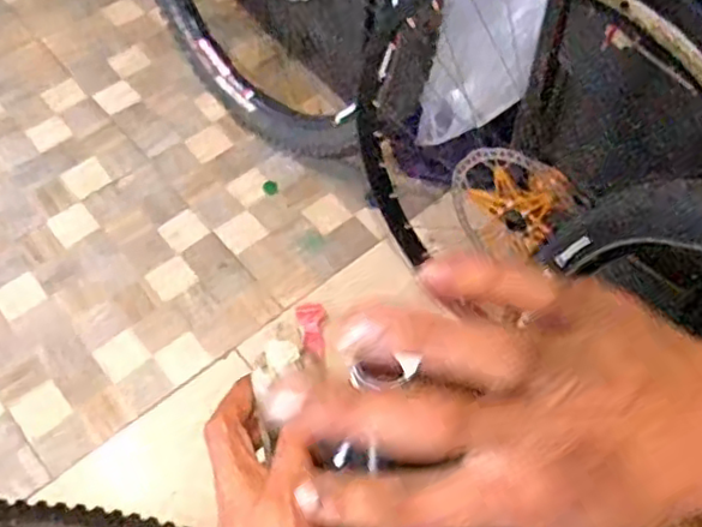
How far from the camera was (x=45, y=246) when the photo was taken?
4.332 ft

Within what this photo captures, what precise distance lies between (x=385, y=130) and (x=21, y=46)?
84.0cm

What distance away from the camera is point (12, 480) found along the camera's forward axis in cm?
111.8

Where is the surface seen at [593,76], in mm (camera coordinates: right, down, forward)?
(266, -206, 805)

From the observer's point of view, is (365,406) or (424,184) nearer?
(365,406)

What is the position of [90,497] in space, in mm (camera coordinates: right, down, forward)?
(-340, 308, 1031)

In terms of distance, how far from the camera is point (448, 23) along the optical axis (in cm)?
100.3

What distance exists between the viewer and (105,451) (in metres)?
1.061

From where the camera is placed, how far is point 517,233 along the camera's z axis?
92.7cm

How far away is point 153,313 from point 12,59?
657 millimetres

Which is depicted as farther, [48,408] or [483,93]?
[48,408]

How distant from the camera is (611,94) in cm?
79.6

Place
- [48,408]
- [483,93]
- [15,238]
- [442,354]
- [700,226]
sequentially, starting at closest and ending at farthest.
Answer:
[442,354], [700,226], [483,93], [48,408], [15,238]

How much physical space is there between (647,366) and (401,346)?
9.6 cm

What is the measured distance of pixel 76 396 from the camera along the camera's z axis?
1.189 m

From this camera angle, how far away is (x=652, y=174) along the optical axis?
2.579 feet

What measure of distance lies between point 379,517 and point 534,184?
0.660m

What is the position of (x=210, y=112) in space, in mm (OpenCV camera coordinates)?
(-256, -279, 1417)

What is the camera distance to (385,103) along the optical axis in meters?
1.105

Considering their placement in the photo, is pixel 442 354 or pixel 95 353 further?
pixel 95 353

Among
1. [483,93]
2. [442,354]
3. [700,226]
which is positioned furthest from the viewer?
[483,93]

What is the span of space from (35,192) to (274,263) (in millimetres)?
449

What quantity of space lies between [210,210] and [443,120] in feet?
1.531
